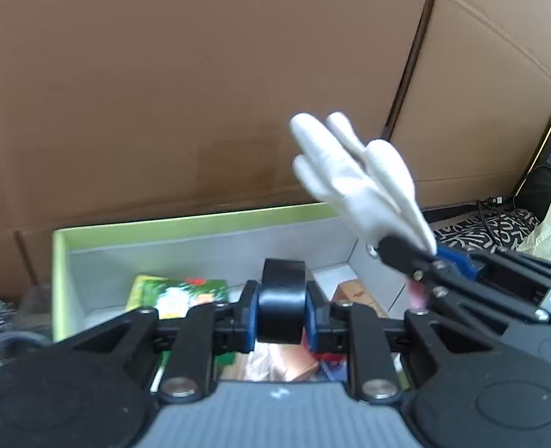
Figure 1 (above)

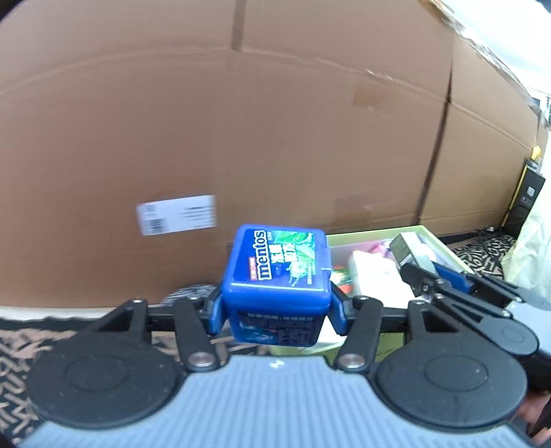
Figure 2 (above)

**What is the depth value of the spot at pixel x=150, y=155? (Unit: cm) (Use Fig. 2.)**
Approx. 21.9 centimeters.

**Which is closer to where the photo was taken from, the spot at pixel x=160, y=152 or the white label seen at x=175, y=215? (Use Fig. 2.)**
The spot at pixel x=160, y=152.

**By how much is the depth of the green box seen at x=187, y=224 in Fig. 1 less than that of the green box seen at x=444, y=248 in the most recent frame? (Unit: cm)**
8.7 centimeters.

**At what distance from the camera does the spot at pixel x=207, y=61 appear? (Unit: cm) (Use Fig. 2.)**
Approx. 19.2 centimeters.

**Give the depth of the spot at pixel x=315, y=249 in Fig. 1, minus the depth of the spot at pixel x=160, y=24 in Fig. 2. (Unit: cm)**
16.9 centimeters.

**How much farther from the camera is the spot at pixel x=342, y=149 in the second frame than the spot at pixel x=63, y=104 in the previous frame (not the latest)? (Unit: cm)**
13.0 centimeters.

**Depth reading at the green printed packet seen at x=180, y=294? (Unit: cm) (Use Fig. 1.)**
Approx. 22.1 centimeters.

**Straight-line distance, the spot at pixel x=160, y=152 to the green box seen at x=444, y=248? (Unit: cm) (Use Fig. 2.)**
Approx. 40.0 centimeters.

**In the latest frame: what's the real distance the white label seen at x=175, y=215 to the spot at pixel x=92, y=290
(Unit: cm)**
Approx. 16.3 centimeters.

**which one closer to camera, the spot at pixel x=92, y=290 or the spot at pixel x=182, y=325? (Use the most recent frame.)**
The spot at pixel x=182, y=325.

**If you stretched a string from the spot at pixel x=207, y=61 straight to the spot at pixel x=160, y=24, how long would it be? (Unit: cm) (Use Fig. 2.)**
Approx. 6.1 centimeters.

